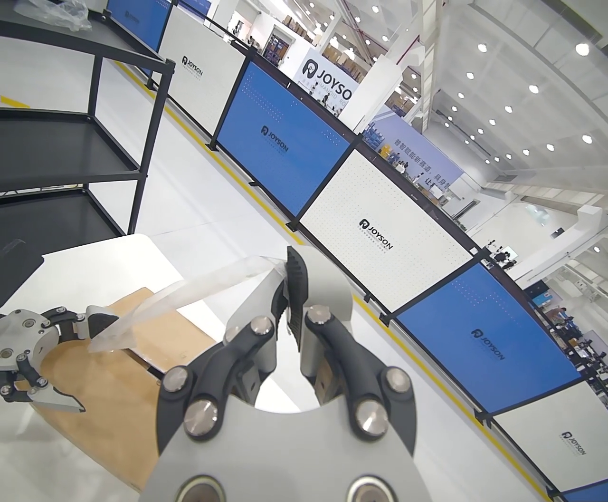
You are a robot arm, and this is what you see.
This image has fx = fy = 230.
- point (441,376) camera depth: 90.3 in
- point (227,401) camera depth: 2.5 in
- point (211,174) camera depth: 86.1 in
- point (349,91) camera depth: 165.6 in
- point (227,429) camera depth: 2.2 in
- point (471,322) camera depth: 80.5 in
